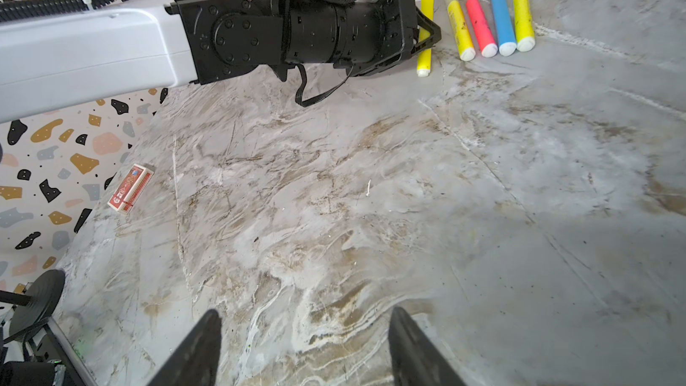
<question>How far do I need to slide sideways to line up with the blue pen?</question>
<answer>right 21.7 cm</answer>
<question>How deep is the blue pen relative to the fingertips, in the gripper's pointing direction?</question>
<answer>25.6 cm</answer>
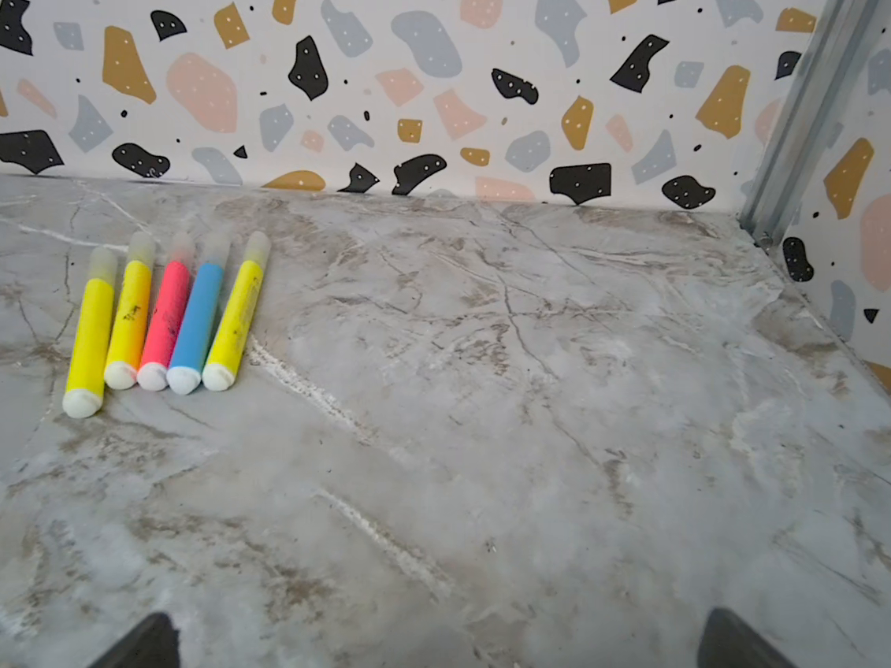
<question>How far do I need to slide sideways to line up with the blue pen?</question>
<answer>left 12.5 cm</answer>
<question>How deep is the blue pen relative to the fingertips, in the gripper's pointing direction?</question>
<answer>18.2 cm</answer>
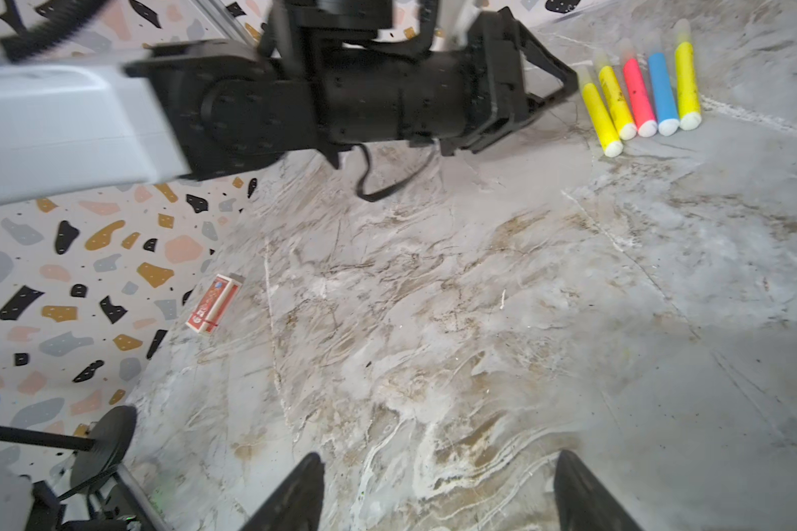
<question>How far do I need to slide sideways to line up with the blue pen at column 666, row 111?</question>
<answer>right 20.4 cm</answer>
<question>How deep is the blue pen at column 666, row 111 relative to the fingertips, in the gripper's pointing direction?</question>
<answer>26.3 cm</answer>
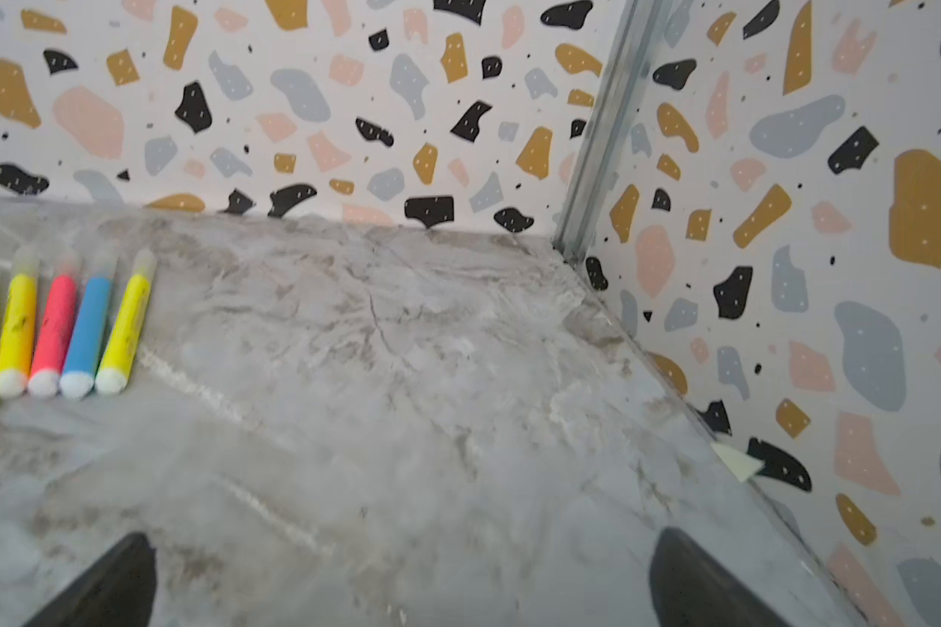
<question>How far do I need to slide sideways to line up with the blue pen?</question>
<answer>left 17.0 cm</answer>
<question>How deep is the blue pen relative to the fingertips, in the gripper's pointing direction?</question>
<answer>15.5 cm</answer>
